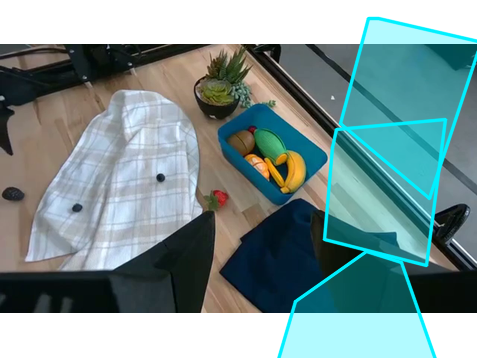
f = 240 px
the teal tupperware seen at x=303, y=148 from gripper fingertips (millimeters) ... 396
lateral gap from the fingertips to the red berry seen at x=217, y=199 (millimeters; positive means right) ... -57
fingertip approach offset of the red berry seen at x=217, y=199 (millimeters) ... 293
